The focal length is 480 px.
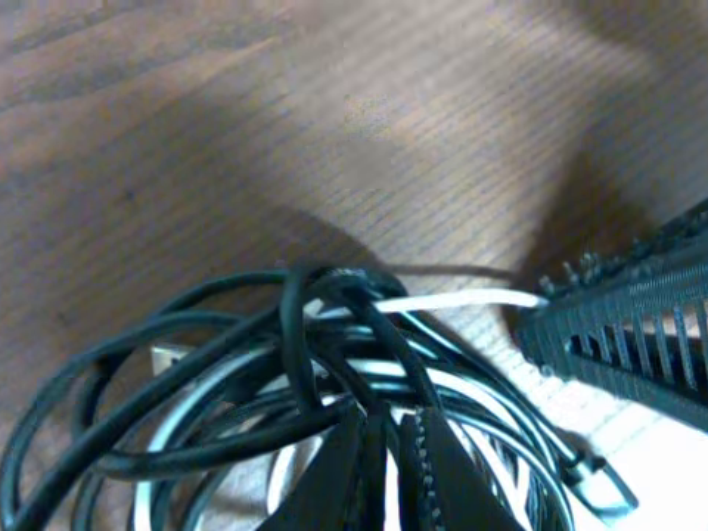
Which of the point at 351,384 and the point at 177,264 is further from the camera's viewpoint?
the point at 177,264

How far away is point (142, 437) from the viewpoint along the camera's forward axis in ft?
0.452

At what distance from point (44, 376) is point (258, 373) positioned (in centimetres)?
6.2

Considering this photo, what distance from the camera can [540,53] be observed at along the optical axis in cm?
15.3

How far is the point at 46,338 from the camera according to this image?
0.139 metres

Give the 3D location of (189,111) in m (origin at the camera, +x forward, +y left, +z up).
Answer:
(0.144, 0.048, 0.045)

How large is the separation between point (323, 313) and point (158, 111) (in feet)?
0.251

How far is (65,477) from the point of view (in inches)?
4.55

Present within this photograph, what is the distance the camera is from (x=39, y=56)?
141 millimetres

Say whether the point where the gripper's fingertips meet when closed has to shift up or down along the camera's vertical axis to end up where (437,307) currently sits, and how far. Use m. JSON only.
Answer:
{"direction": "up", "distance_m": 0.021}

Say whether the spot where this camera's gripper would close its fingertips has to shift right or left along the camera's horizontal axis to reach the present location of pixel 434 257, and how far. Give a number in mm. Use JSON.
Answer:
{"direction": "right", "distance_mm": 18}

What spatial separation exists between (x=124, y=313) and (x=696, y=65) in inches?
8.00

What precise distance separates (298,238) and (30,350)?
7.9 cm

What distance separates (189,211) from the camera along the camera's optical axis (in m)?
0.143

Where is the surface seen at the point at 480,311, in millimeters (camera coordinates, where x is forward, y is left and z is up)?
(148, -40, -15)

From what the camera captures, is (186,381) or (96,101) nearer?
(186,381)

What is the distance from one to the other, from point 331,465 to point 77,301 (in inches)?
4.05

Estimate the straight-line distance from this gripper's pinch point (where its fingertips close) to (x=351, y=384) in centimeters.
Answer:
2.5

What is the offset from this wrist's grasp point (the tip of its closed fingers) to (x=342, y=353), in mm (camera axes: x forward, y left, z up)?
(31, 10, 11)

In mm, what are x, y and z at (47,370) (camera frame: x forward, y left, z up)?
(139, 84, -29)

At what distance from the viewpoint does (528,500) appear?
0.442 feet

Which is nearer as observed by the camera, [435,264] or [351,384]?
[351,384]

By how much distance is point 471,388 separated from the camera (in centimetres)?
13.1

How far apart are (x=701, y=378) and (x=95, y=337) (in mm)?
161

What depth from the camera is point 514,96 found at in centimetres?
15.2
